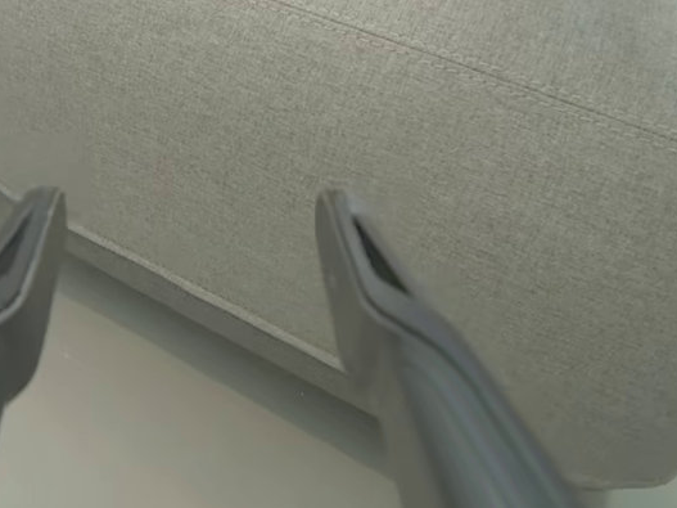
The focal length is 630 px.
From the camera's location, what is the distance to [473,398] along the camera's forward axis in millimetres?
80

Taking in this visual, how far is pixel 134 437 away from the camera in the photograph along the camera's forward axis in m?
0.486

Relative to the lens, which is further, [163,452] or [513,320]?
[163,452]

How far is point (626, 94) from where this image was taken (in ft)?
1.095

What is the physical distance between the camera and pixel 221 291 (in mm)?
442

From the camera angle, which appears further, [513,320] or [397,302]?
[513,320]

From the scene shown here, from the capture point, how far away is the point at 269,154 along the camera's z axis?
1.174ft

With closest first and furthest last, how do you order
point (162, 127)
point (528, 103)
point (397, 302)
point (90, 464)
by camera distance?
point (397, 302), point (528, 103), point (162, 127), point (90, 464)

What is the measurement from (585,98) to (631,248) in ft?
0.245

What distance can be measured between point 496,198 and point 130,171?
0.719 feet

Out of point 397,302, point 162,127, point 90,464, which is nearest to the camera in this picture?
point 397,302

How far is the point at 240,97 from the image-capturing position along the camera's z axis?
0.346 metres

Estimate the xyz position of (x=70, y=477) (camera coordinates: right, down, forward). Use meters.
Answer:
(-0.193, 0.166, 0.449)

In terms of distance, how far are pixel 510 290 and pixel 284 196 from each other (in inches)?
5.01

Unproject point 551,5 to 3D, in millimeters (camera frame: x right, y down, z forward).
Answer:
(109, -129, 350)

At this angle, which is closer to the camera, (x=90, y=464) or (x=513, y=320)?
(x=513, y=320)

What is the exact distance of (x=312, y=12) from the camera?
0.335 m

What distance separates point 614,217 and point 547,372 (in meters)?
0.097

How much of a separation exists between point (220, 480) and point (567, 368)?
25.6cm

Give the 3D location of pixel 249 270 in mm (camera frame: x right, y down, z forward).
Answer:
(-57, 11, 418)

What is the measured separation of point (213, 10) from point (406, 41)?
0.105 m

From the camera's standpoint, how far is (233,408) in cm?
53.0

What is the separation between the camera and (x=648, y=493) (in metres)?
0.595
